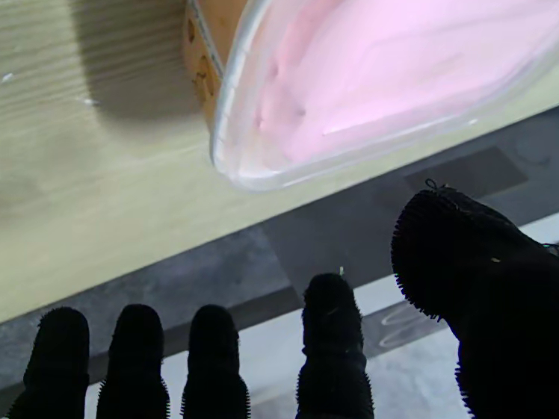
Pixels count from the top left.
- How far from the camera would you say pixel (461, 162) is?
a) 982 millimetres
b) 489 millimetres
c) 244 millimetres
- b) 489 millimetres
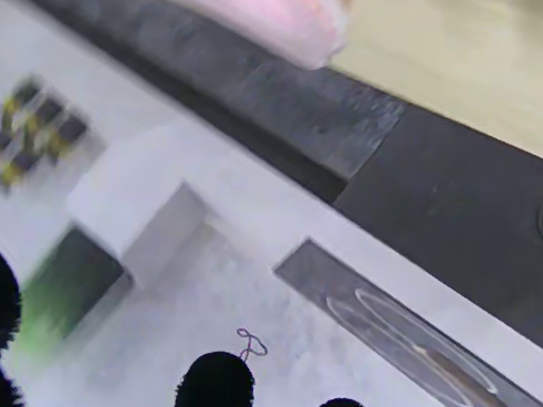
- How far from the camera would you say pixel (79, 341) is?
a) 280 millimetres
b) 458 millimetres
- b) 458 millimetres
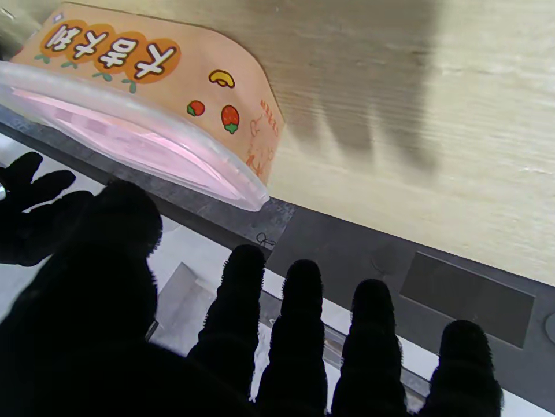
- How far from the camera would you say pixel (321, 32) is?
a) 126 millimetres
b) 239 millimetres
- a) 126 millimetres
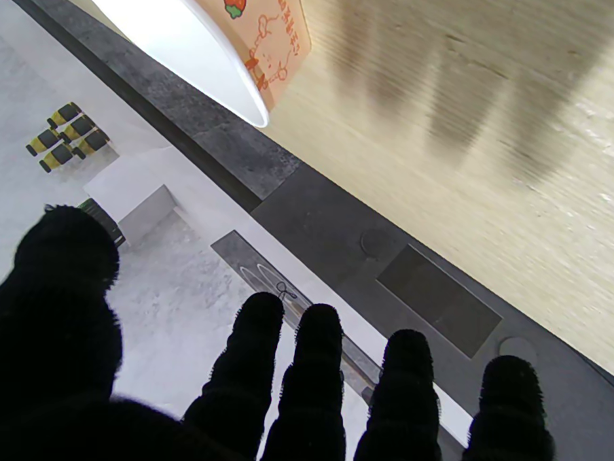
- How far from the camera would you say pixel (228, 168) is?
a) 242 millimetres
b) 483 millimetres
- b) 483 millimetres
